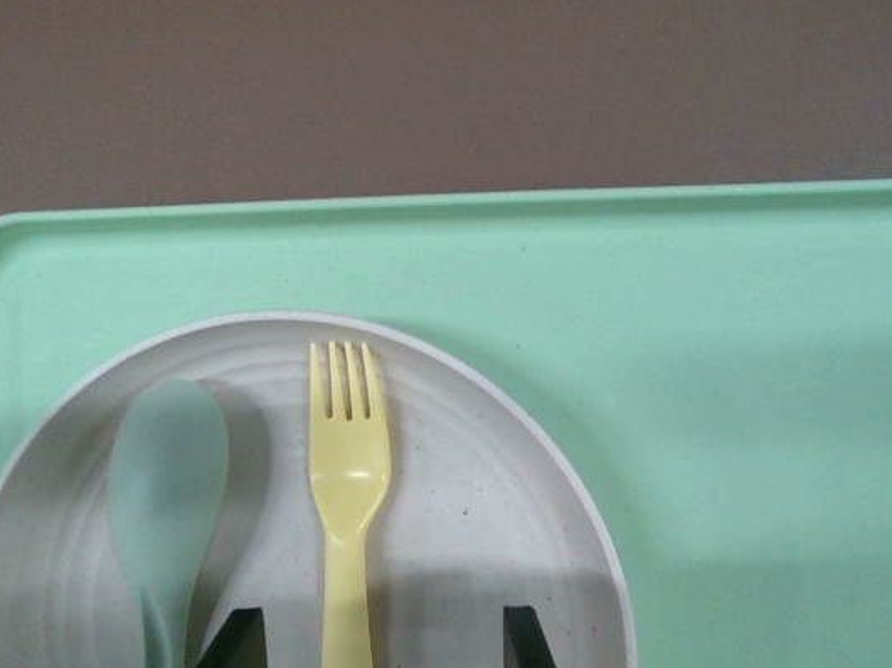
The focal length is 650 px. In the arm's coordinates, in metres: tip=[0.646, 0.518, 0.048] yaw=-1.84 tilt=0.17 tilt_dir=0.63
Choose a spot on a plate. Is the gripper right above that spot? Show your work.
Plate: pixel (487, 525)
Spot straight below the gripper: (408, 587)
Offset right in the picture: about 0.025 m
Offset up in the picture: about 0.019 m
Picture right, in the arm's axes = (cos(yaw), sin(yaw)) = (cos(-1.84), sin(-1.84)) = (-0.266, -0.964)
Picture up, in the arm's axes = (-sin(yaw), cos(yaw)) = (0.964, -0.266)
Move = offset right * picture right + offset up * picture up = 0.025 * (-0.266, -0.964) + 0.019 * (0.964, -0.266) = (0.012, -0.029) m
Target = tip + move = (0.646, 0.518) + (0.012, -0.029) = (0.658, 0.489) m
Length of the move = sqrt(0.012^2 + (-0.029)^2) = 0.031 m
Lined up (within 0.02 m)? 0.031 >= 0.02, so no
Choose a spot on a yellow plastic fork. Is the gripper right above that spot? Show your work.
Yellow plastic fork: pixel (349, 428)
Spot straight below the gripper: (408, 587)
Offset right in the picture: about -0.016 m
Offset up in the picture: about 0.051 m
Picture right, in the arm's axes = (cos(yaw), sin(yaw)) = (cos(-1.84), sin(-1.84)) = (-0.266, -0.964)
Picture up, in the arm's axes = (-sin(yaw), cos(yaw)) = (0.964, -0.266)
Move = offset right * picture right + offset up * picture up = -0.016 * (-0.266, -0.964) + 0.051 * (0.964, -0.266) = (0.053, 0.002) m
Target = tip + move = (0.646, 0.518) + (0.053, 0.002) = (0.699, 0.520) m
Length of the move = sqrt(0.053^2 + 0.002^2) = 0.053 m
Lined up (within 0.02 m)? 0.053 >= 0.02, so no
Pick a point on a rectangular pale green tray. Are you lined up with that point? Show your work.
Rectangular pale green tray: pixel (738, 354)
Spot straight below the gripper: (408, 587)
Offset right in the picture: about 0.101 m
Offset up in the picture: about 0.071 m
Picture right, in the arm's axes = (cos(yaw), sin(yaw)) = (cos(-1.84), sin(-1.84)) = (-0.266, -0.964)
Picture up, in the arm's axes = (-sin(yaw), cos(yaw)) = (0.964, -0.266)
Move = offset right * picture right + offset up * picture up = 0.101 * (-0.266, -0.964) + 0.071 * (0.964, -0.266) = (0.042, -0.116) m
Target = tip + move = (0.646, 0.518) + (0.042, -0.116) = (0.688, 0.402) m
Length of the move = sqrt(0.042^2 + (-0.116)^2) = 0.123 m
Lined up (within 0.02 m)? 0.123 >= 0.02, so no
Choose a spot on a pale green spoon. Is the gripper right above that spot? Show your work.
Pale green spoon: pixel (170, 450)
Spot straight below the gripper: (408, 587)
Offset right in the picture: about -0.066 m
Offset up in the picture: about 0.045 m
Picture right, in the arm's axes = (cos(yaw), sin(yaw)) = (cos(-1.84), sin(-1.84)) = (-0.266, -0.964)
Picture up, in the arm's axes = (-sin(yaw), cos(yaw)) = (0.964, -0.266)
Move = offset right * picture right + offset up * picture up = -0.066 * (-0.266, -0.964) + 0.045 * (0.964, -0.266) = (0.061, 0.052) m
Target = tip + move = (0.646, 0.518) + (0.061, 0.052) = (0.707, 0.570) m
Length of the move = sqrt(0.061^2 + 0.052^2) = 0.080 m
Lined up (within 0.02 m)? 0.080 >= 0.02, so no
